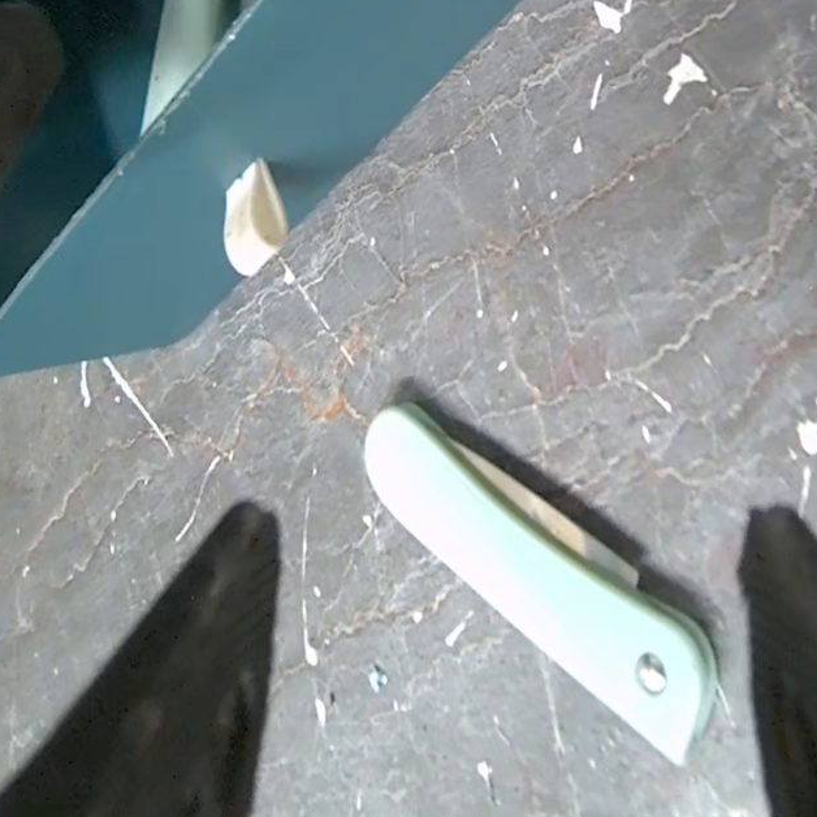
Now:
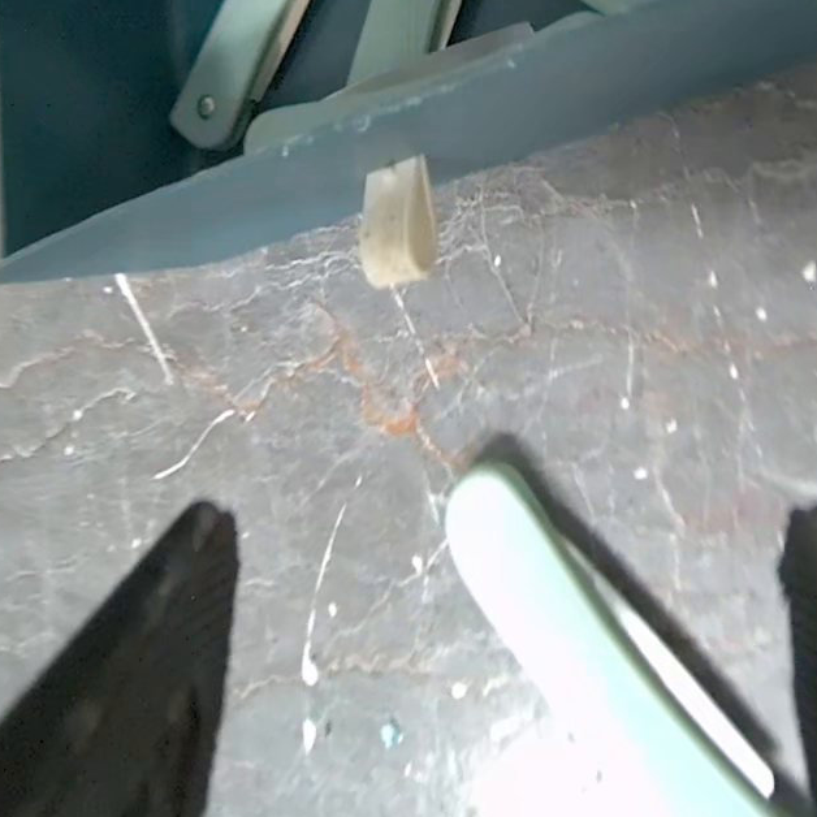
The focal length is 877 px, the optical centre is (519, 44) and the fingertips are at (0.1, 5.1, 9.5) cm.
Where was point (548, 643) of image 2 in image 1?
[456, 533]
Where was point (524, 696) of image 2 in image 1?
[463, 596]
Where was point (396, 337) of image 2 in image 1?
[317, 338]
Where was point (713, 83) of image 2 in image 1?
[471, 28]
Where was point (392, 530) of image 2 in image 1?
[345, 501]
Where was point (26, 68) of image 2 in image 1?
out of view
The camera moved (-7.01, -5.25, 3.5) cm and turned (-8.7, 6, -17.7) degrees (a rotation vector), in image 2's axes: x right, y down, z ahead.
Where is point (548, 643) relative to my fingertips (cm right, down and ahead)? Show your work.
Match in image 1: (456, 533)
Lens distortion: small
Corrected for the turn = (456, 533) rotated by (8.7, -6, 17.7) degrees = (251, 328)
Parallax in y = 328 - 643 = -315 px
Pixels from centre = 328 - 44 = 284 px
Depth = (focal length * move down - pixels from centre * move ahead) / parallax = (877 * (-5.25) - 284 * 3.5) / (-315) = (-4604.25 - 994) / (-315) = -5598.25 / (-315) = 17.8 cm
Right of the camera ≈ 0.6 cm
Down from the camera ≈ 11.4 cm
Offset = (right, down, depth) - fingertips = (0.6, 11.4, 17.8) - (0.1, 5.1, 9.5) = (0.5, 6.3, 8.3) cm
Is that point where the fingertips would close? no
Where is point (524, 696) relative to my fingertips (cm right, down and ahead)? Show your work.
Match in image 1: (463, 596)
Lens distortion: small
Corrected for the turn = (463, 596) rotated by (8.7, -6, 17.7) degrees = (241, 383)
Parallax in y = 383 - 696 = -313 px
Pixels from centre = 383 - 44 = 339 px
Depth = (focal length * move down - pixels from centre * move ahead) / parallax = (877 * (-5.25) - 339 * 3.5) / (-313) = (-4604.25 - 1186.5) / (-313) = -5790.75 / (-313) = 18.5 cm
Right of the camera ≈ 0.1 cm
Down from the camera ≈ 12.9 cm
Offset = (right, down, depth) - fingertips = (0.1, 12.9, 18.5) - (0.1, 5.1, 9.5) = (0.0, 7.8, 9.0) cm
Is that point where the fingertips would close? no
